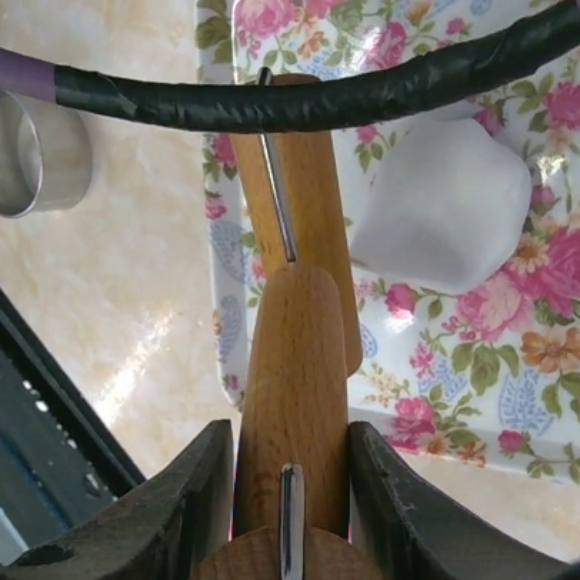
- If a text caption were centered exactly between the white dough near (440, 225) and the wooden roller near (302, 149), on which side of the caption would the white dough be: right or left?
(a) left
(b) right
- (b)
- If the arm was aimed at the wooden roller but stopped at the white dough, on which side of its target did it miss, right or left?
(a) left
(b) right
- (b)
